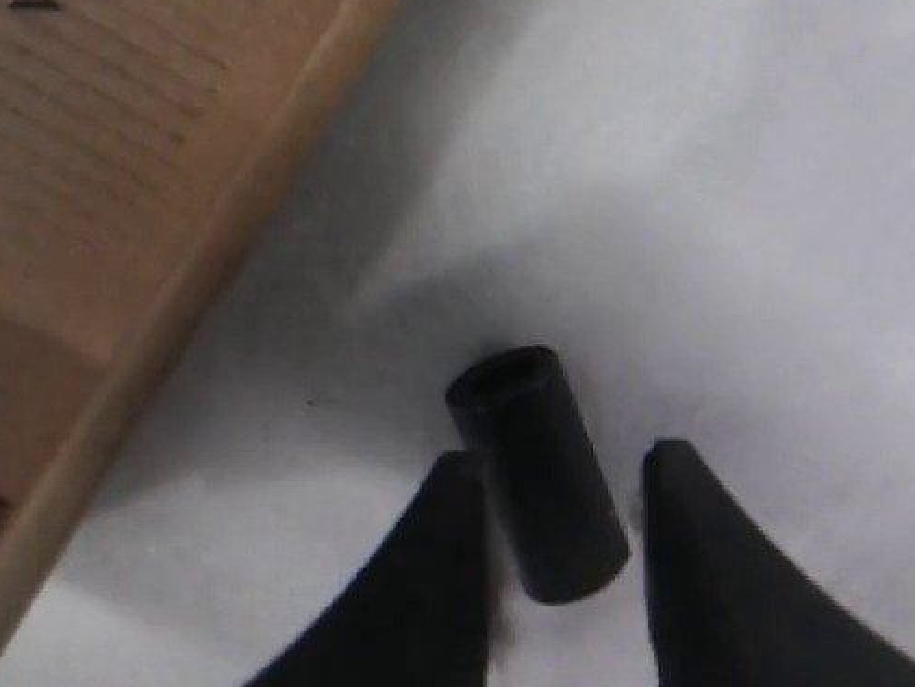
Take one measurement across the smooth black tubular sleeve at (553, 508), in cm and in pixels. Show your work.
Actual size ≈ 3.2 cm
Edges: (493, 356), (588, 595)
Size in pixels = √((588 - 493)² + (595 - 356)²) = 257 px
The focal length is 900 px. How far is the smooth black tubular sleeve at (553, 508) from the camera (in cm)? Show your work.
Depth = focal length × actual size / size in pixels = 900 × 3.2 / 257 = 11.2 cm
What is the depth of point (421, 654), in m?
0.074
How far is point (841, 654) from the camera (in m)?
0.072
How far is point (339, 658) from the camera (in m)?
0.073
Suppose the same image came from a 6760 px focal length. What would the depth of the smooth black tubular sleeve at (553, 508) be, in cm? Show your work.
Depth = focal length × actual size / size in pixels = 6760 × 3.2 / 257 = 84.2 cm
